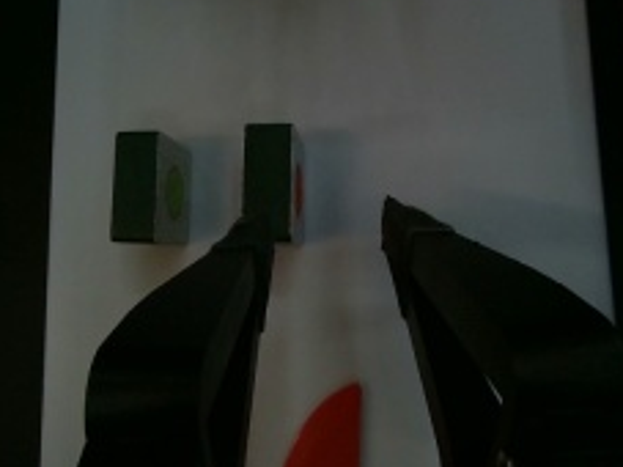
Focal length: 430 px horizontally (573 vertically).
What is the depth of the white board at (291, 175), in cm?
21.6
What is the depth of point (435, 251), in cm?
10.4
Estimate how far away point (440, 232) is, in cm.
11.4
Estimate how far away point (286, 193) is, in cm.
18.1
